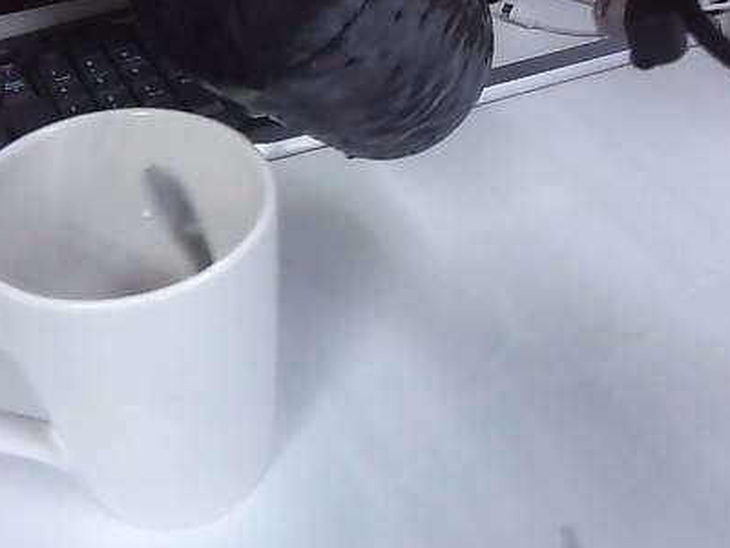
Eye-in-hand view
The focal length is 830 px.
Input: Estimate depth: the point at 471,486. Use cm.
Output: 30.1 centimeters
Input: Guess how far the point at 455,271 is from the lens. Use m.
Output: 0.378 meters
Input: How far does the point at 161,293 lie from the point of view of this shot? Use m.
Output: 0.198 meters
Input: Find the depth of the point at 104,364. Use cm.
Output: 21.0 centimeters
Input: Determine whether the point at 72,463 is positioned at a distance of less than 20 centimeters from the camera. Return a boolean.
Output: False
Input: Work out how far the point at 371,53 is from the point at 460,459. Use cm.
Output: 16.7 centimeters
